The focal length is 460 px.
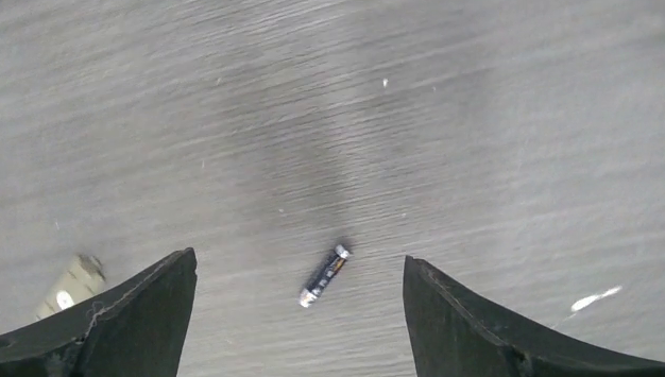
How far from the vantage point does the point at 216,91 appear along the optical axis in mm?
263

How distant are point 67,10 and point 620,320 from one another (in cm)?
36.2

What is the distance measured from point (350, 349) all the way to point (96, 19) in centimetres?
24.6

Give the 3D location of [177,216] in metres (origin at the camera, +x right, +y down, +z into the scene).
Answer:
(-0.094, 0.017, 0.273)

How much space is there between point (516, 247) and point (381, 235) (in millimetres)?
74

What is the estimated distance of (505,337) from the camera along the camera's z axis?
0.270 ft

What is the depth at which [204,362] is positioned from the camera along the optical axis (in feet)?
0.92

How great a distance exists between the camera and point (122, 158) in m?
0.27

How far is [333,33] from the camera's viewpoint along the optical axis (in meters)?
0.26

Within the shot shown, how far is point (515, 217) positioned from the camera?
257 mm

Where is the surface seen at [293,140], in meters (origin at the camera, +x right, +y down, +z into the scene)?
(-0.022, -0.027, 0.262)

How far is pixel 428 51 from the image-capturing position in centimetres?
25.2

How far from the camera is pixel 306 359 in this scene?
0.904ft

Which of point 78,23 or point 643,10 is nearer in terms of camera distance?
point 643,10

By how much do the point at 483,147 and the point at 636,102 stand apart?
0.08 meters

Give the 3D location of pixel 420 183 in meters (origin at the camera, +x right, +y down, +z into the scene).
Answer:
(0.048, -0.003, 0.259)

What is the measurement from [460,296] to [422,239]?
157 millimetres

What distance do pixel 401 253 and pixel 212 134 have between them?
0.13 meters

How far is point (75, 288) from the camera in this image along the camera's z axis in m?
0.28

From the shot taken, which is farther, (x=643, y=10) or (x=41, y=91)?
(x=41, y=91)
